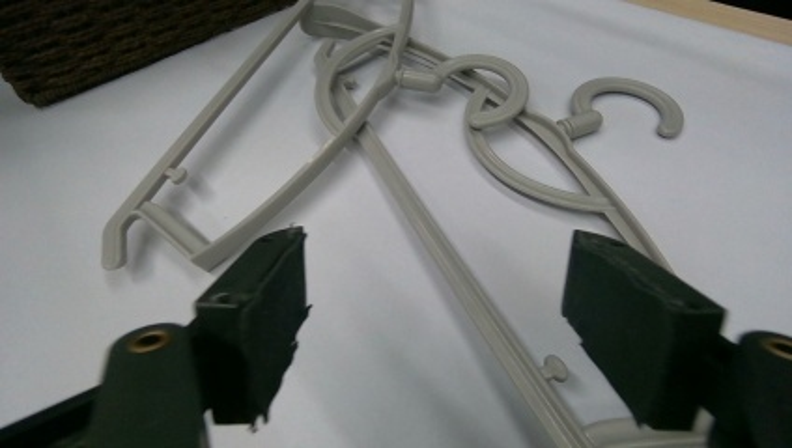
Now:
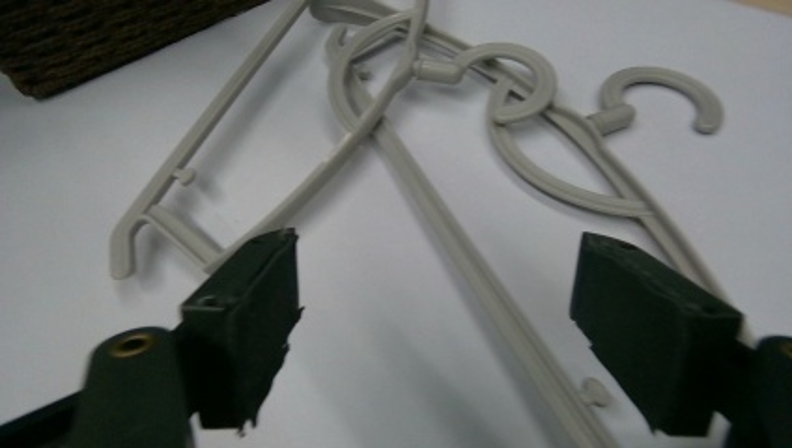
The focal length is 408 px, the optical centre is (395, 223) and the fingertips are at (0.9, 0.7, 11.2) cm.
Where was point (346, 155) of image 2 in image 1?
[330, 156]
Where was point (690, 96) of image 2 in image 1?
[654, 104]
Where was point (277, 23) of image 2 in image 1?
[268, 37]
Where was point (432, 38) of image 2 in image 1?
[414, 51]
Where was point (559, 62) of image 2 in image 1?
[531, 72]
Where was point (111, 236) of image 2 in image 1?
[104, 230]
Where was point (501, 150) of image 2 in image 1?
[476, 152]
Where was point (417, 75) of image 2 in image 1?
[399, 84]
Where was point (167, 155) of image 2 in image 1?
[160, 156]
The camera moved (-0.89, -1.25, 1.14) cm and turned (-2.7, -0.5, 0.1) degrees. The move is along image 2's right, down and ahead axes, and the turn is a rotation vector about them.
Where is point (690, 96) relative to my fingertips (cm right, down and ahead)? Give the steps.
Same point in image 1: (654, 104)
Lens distortion: small
Corrected for the turn = (654, 104) rotated by (2.7, 0.5, -0.1) degrees = (663, 82)
Shift in x = 663 - 690 = -27 px
Pixels from centre = 663 - 395 = 268 px
Depth = (focal length · move right - pixels from centre · move ahead) / shift = (408 · (-0.89) - 268 · 1.14) / (-27) = (-363.12 - 305.52) / (-27) = -668.64 / (-27) = 24.8 cm
Right of the camera ≈ 18.2 cm
Down from the camera ≈ -7.9 cm
Offset = (right, down, depth) - fingertips = (18.2, -7.9, 24.8) - (0.9, 0.7, 11.2) = (17.3, -8.6, 13.6) cm
Would the fingertips close on that exact spot? no
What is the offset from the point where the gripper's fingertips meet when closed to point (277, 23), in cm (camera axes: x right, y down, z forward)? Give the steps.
Same point in image 1: (268, 37)
Lens distortion: small
Corrected for the turn = (268, 37) rotated by (2.7, 0.5, -0.1) degrees = (269, 14)
Shift in y = 14 - 23 = -9 px, too small to triangulate
Depth by eye ≈ 29.9 cm
Right of the camera ≈ -8.7 cm
Down from the camera ≈ -14.8 cm
Offset = (right, down, depth) - fingertips = (-8.7, -14.8, 29.9) - (0.9, 0.7, 11.2) = (-9.6, -15.5, 18.7) cm
Would the fingertips close on that exact spot? no
